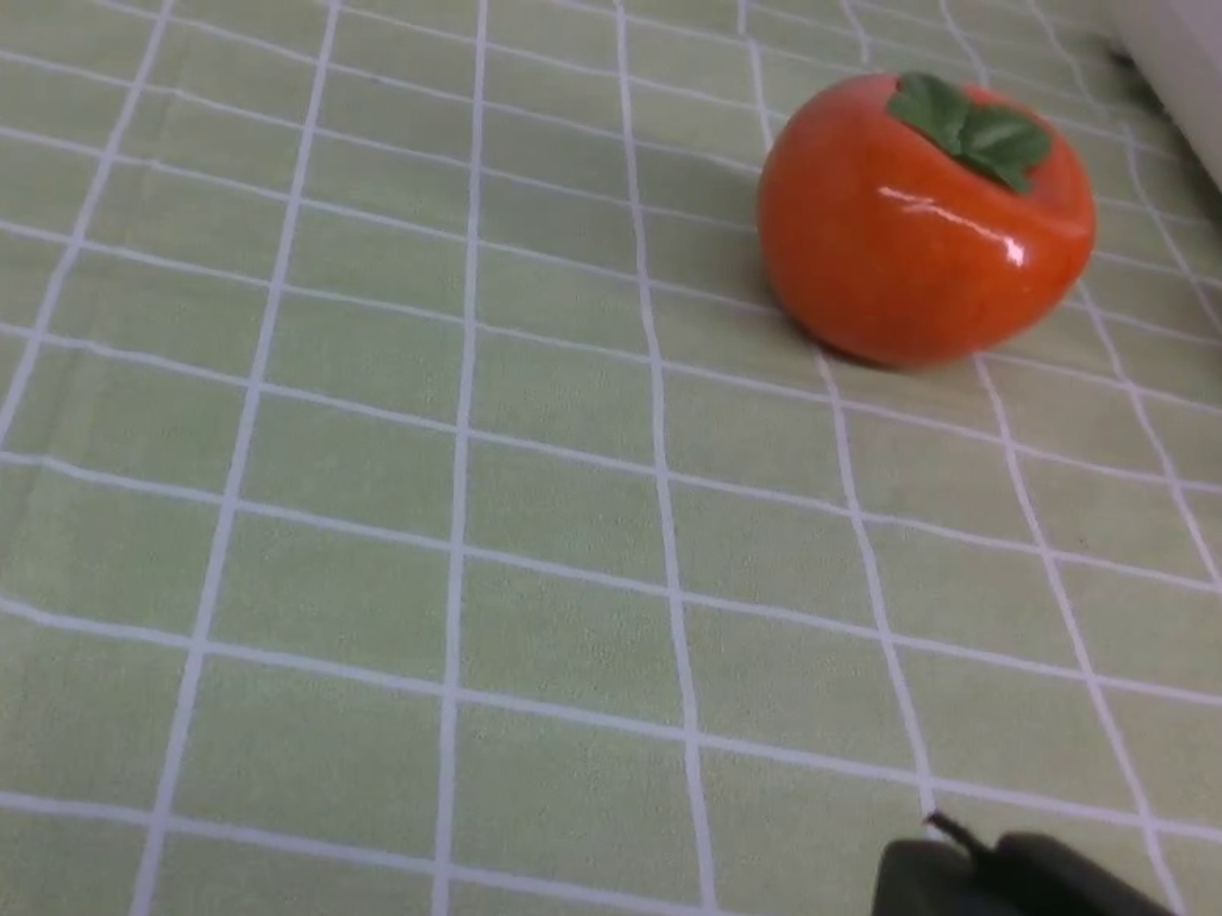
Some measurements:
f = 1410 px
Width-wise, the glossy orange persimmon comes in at 0.081 m.
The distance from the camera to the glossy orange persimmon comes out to 0.334 m.
